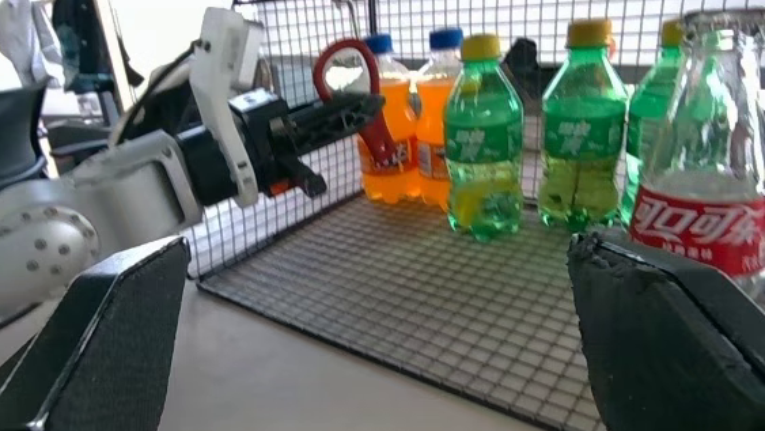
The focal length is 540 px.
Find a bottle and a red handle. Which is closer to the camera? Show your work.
Bottle: at (485, 109), depth ≈ 40.0 cm
Red handle: at (382, 152), depth ≈ 50.1 cm
Comparison: 40.0 < 50.1
Closer to the camera: bottle
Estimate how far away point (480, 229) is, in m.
0.43
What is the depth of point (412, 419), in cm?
27.1
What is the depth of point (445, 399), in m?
0.28
